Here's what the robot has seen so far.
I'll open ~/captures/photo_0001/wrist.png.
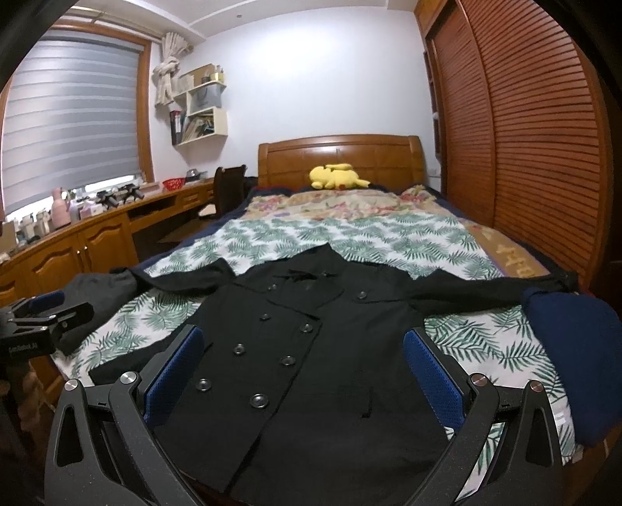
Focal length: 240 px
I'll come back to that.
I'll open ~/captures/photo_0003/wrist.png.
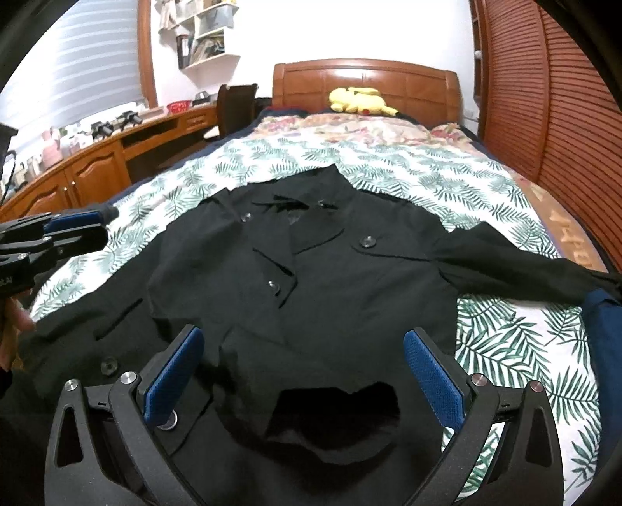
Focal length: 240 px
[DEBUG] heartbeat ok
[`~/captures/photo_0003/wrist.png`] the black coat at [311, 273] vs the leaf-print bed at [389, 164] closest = The black coat
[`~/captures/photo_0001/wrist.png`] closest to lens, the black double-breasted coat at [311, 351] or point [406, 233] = The black double-breasted coat at [311, 351]
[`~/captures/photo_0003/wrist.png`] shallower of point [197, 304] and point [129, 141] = Point [197, 304]
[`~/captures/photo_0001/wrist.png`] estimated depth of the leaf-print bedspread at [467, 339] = 0.338 m
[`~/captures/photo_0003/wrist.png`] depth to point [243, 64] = 1.560 m
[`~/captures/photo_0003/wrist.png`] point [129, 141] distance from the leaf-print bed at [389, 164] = 1.411 m
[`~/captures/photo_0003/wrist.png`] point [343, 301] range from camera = 0.256 m
